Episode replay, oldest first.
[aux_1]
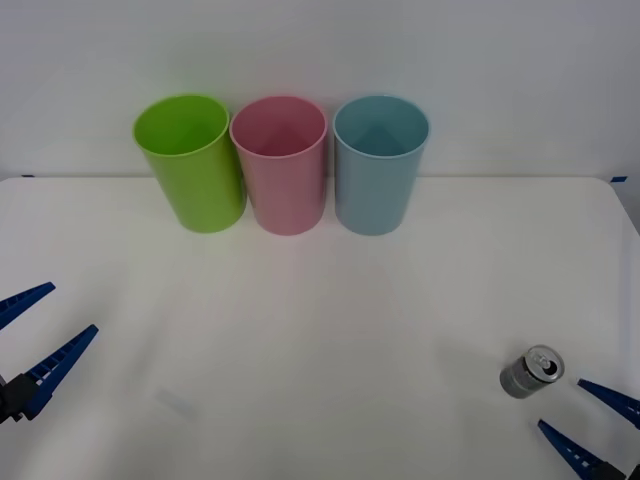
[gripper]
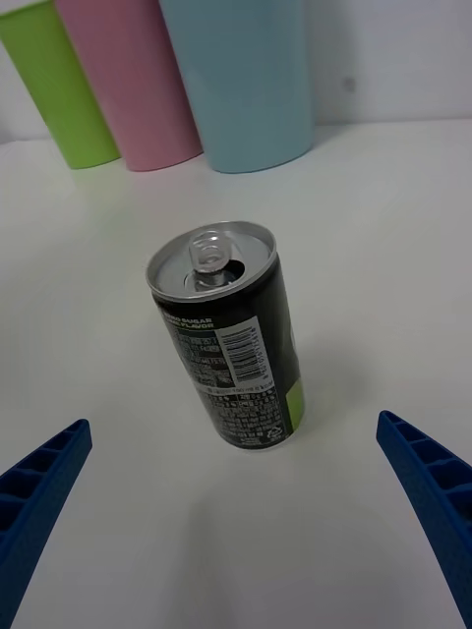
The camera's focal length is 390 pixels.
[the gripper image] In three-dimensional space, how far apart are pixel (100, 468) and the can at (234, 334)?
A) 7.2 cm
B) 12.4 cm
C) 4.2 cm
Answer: B
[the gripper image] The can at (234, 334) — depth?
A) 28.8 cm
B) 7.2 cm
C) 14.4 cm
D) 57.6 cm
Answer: C
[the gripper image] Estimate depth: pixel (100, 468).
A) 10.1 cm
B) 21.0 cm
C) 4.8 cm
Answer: B
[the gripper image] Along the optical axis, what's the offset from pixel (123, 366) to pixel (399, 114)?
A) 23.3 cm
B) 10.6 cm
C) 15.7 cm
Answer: A
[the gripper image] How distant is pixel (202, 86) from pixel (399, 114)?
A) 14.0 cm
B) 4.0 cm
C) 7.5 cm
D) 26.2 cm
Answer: D
